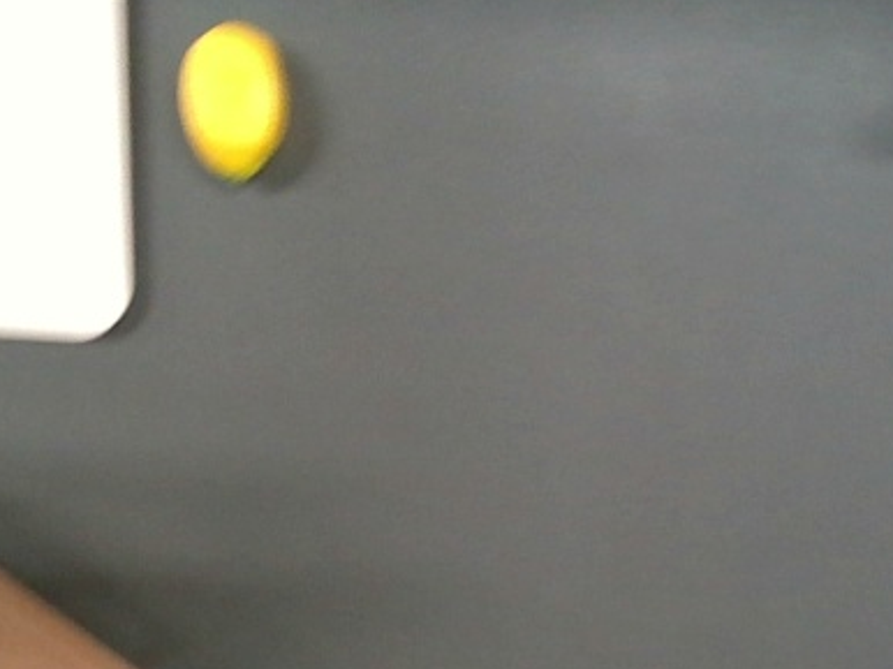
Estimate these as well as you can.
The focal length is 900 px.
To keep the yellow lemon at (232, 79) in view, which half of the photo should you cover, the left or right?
right
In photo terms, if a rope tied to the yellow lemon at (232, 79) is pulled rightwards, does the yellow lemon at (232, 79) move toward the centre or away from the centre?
toward the centre
